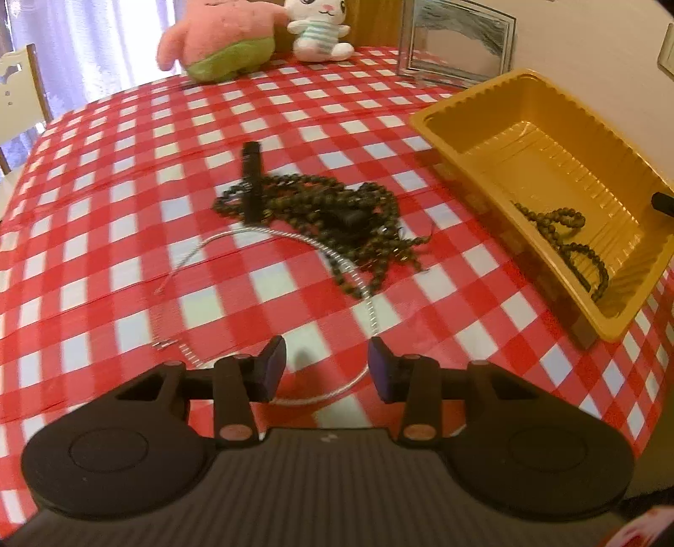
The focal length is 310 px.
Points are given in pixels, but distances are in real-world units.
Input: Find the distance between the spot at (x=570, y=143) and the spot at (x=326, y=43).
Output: 418 mm
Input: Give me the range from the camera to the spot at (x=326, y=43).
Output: 448 mm
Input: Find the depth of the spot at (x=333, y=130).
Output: 348 mm
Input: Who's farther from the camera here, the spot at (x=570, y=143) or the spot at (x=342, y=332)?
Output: the spot at (x=570, y=143)
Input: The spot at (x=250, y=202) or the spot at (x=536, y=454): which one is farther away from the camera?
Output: the spot at (x=250, y=202)
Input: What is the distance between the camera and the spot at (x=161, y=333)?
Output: 192 mm
